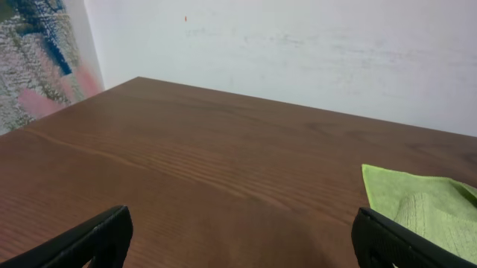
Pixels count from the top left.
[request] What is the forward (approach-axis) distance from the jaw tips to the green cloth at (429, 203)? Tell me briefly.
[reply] 191 mm forward.
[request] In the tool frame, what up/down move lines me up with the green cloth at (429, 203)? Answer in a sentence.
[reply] The gripper should go 166 mm down.
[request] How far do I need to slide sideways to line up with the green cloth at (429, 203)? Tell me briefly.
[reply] Maybe 268 mm to the right.
